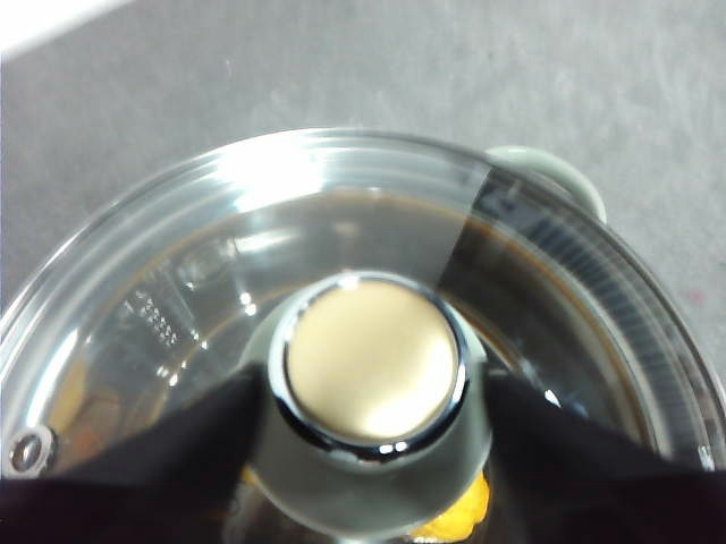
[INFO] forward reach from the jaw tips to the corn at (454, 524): 4.6 cm
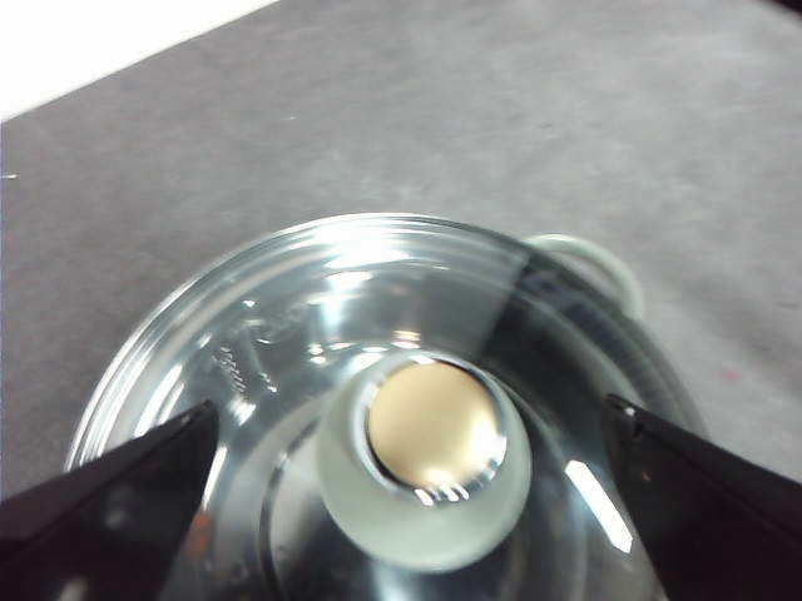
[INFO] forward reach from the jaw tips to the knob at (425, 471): 2.2 cm
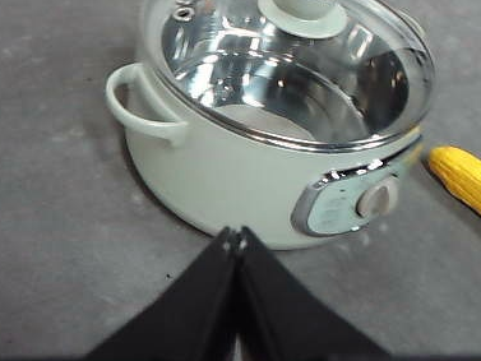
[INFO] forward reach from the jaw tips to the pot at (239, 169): 24.8 cm
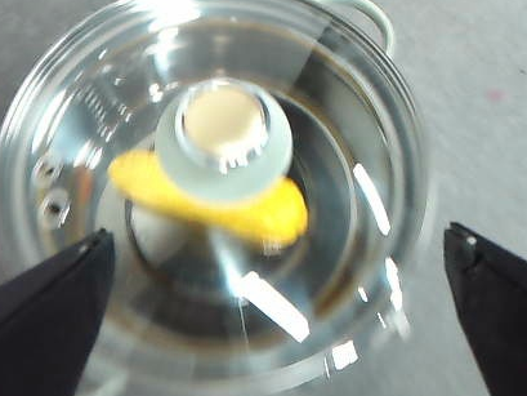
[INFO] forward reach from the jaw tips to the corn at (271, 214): 21.2 cm
